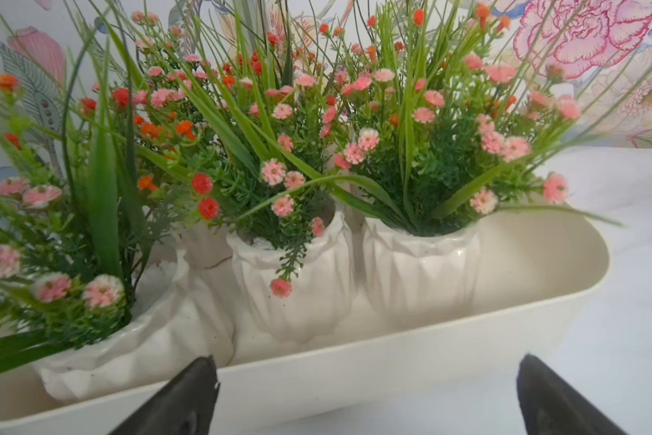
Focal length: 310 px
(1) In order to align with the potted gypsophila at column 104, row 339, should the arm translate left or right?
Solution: left
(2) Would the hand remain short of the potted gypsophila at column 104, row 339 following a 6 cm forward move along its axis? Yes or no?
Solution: no
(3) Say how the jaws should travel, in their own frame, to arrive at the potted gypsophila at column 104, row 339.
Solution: left 12.9 cm, then down 3.6 cm, then forward 4.4 cm
